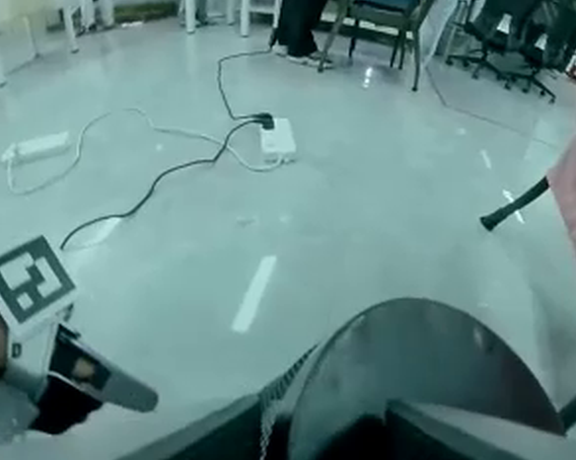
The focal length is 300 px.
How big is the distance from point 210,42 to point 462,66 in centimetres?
240.6

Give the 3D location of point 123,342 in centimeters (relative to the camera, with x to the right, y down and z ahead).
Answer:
(-25.9, 16.8, 42.0)

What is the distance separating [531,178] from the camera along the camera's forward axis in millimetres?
950

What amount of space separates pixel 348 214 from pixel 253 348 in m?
0.376

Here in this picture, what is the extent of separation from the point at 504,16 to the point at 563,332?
2.858 meters

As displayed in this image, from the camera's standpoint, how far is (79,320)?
0.442 m

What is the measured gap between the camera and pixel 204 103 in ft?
3.655

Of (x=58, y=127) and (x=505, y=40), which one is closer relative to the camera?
(x=58, y=127)

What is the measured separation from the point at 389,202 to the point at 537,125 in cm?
178.0

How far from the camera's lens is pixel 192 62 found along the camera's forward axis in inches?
61.92

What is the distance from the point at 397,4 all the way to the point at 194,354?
2095 mm

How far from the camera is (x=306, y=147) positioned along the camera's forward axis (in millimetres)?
892

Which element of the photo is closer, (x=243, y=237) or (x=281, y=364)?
(x=281, y=364)

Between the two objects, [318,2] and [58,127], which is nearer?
[58,127]

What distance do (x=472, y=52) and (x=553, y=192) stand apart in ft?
10.074

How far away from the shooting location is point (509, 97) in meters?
2.031

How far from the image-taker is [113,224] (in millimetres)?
612

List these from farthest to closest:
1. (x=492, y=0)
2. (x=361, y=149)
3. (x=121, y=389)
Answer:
1. (x=492, y=0)
2. (x=361, y=149)
3. (x=121, y=389)

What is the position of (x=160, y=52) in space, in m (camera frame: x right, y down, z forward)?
(-0.838, -1.156, 1.773)

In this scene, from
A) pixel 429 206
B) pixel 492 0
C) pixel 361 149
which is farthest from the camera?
pixel 492 0

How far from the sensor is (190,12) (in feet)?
7.548

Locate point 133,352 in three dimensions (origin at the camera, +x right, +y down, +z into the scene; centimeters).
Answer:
(-23.8, 17.9, 41.0)

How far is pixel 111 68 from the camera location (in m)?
1.526
